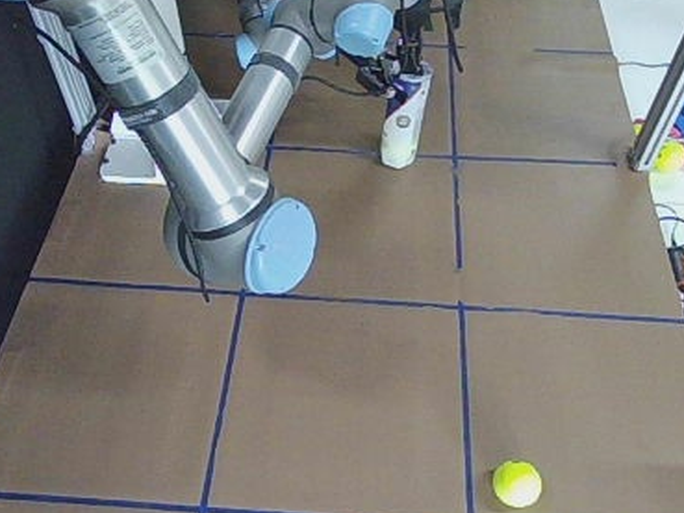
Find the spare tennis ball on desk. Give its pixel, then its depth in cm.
(671, 158), 155.1 cm
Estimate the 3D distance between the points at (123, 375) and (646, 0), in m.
1.84
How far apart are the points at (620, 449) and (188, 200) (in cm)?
76.6
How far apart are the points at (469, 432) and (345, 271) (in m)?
0.38
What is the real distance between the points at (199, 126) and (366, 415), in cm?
56.6
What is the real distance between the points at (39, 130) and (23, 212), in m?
0.18
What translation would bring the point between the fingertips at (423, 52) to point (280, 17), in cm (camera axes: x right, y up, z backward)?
-24.2, -2.9, 21.0
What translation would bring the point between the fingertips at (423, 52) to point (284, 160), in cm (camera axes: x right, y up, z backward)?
-26.7, -14.2, -22.2
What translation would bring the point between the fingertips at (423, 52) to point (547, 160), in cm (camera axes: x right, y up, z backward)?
29.5, -14.2, -22.5
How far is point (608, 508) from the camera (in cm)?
102.5
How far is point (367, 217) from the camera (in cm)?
136.3
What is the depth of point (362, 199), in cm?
139.5
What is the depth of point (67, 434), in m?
1.09
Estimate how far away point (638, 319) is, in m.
1.22
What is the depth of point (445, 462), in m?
1.07
